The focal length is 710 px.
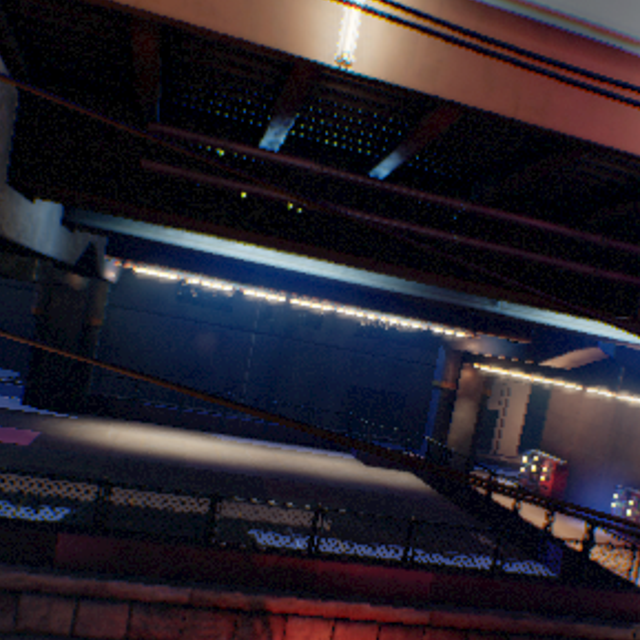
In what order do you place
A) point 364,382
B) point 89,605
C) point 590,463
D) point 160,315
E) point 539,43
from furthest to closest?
point 364,382 > point 160,315 > point 590,463 > point 89,605 > point 539,43

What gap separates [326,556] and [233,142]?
10.5 m

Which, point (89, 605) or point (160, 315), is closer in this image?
point (89, 605)

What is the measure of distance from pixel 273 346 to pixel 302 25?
4418 centimetres

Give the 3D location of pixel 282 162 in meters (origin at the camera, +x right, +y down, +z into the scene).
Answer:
(-0.54, -2.27, 10.97)

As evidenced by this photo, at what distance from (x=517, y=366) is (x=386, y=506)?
1059cm

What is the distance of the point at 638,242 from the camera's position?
1266cm

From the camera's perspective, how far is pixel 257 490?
1047 inches

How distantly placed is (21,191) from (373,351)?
40148 millimetres

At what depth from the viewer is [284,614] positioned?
53.9ft

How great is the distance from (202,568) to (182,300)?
33970 millimetres

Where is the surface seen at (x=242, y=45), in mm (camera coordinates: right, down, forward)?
(-795, -2827, 7885)

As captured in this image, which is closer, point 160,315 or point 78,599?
point 78,599

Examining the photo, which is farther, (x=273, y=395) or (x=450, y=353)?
(x=273, y=395)

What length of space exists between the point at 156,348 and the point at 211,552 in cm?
3277

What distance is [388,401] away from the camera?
54.7 meters

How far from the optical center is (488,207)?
11.7 m

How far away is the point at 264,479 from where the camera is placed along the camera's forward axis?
28.7 metres

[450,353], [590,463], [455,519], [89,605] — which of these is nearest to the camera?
[89,605]

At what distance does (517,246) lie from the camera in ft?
40.0

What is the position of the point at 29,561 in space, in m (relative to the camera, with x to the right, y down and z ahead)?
(-6.41, 5.43, 15.45)

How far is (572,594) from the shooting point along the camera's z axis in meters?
18.3

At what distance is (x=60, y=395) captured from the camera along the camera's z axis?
35.8 metres
